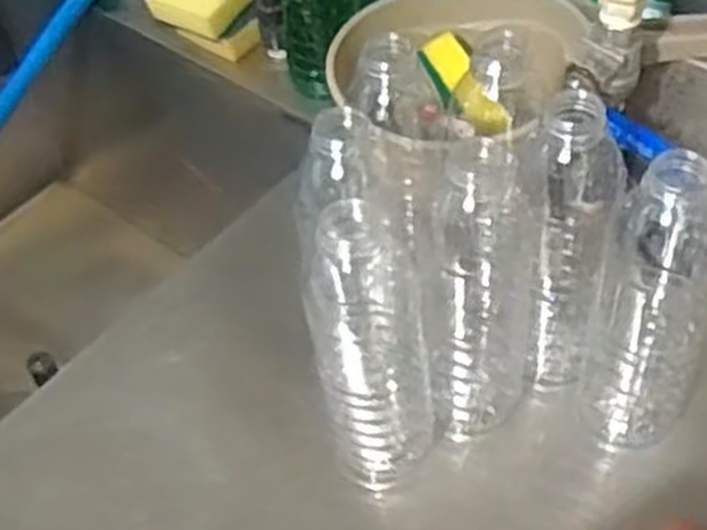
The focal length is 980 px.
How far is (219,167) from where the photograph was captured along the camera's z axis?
1.186 metres

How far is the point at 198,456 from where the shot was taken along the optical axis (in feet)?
1.967

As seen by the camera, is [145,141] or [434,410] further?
[145,141]

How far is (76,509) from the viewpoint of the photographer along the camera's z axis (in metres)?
0.576

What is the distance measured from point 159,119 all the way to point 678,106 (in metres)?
0.623

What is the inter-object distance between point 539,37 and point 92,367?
1.252ft

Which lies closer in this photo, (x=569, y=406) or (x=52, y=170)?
(x=569, y=406)

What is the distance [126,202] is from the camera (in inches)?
47.47

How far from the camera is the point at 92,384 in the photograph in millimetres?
634

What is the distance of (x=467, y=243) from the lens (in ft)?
1.885

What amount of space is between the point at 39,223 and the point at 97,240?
0.072 m

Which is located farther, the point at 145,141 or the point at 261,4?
the point at 145,141

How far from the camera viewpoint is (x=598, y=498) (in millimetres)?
607

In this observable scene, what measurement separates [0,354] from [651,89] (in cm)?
82.4

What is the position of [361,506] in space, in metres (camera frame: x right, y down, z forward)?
(0.005, 0.146, 0.592)

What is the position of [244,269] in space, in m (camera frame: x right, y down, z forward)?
(-0.074, 0.003, 0.669)

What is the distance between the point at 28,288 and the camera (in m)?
1.179

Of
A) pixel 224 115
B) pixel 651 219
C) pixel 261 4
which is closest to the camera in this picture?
pixel 651 219

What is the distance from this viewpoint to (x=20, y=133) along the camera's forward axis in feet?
3.728

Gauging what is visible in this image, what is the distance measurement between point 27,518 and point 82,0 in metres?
0.530

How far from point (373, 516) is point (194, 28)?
451 mm

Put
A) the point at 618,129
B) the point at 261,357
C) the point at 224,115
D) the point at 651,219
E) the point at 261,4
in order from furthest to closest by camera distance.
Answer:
the point at 224,115
the point at 261,4
the point at 261,357
the point at 618,129
the point at 651,219

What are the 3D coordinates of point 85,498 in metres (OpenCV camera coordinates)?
(-0.158, 0.138, 0.579)
